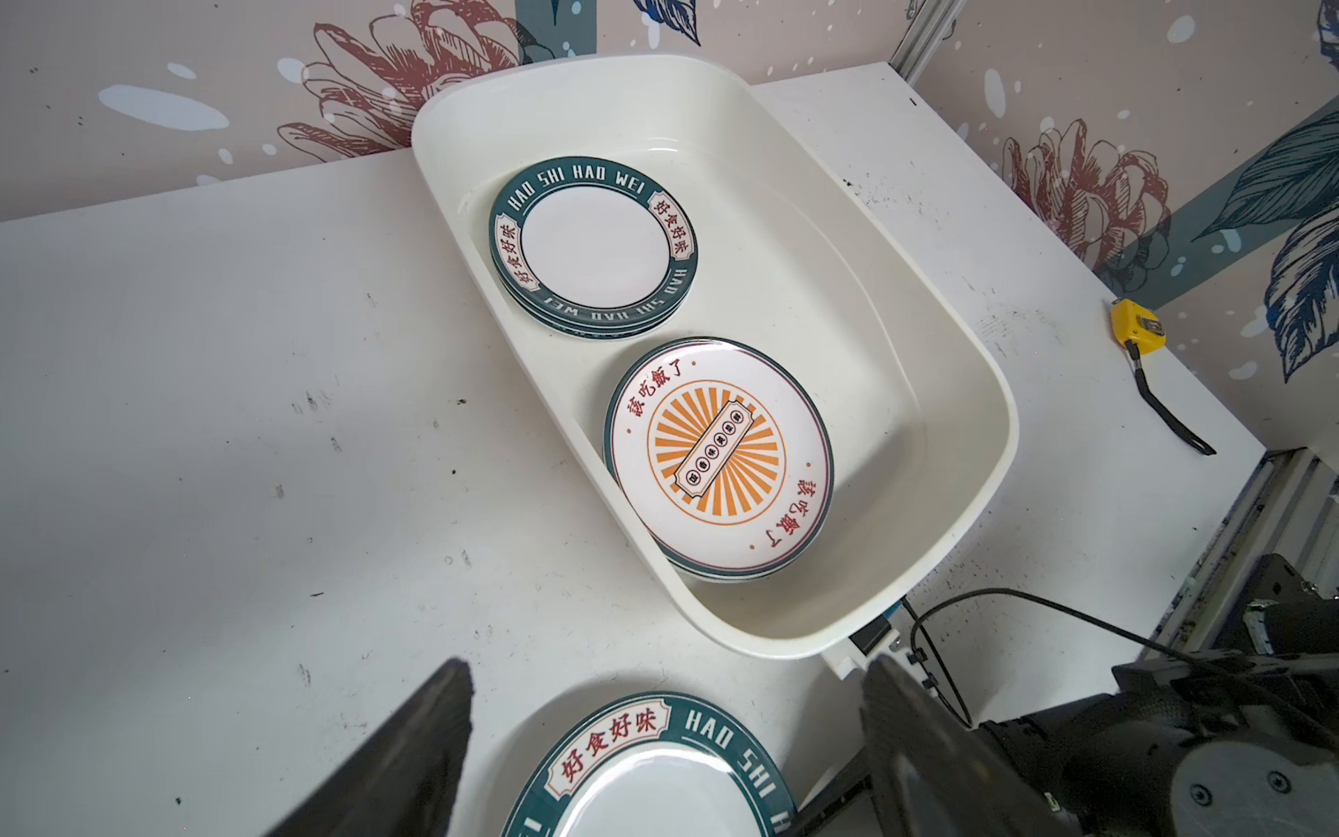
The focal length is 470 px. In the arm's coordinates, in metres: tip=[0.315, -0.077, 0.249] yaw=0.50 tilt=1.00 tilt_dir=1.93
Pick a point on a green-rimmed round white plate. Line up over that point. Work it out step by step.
Green-rimmed round white plate: at (657, 768)
Going straight down, the gripper lands at: (584, 686)
Error right in the image ≈ 0.046 m
Error up in the image ≈ -0.040 m
Image right, in the arm's axes = (cos(yaw), sin(yaw)) = (cos(0.50), sin(0.50)) = (0.878, 0.479)
Image up, in the arm's axes = (-sin(yaw), cos(yaw)) = (-0.479, 0.878)
Move = error right × image right + error up × image up = 0.046 × (0.878, 0.479) + (-0.040) × (-0.479, 0.878) = (0.060, -0.013) m
Goal = tip + move = (0.315, -0.077) + (0.060, -0.013) = (0.375, -0.090) m
Length of the move = √(0.060² + (-0.013)²) = 0.061 m
Lined up already (within 0.02 m)? 0.061 ≥ 0.02, so no
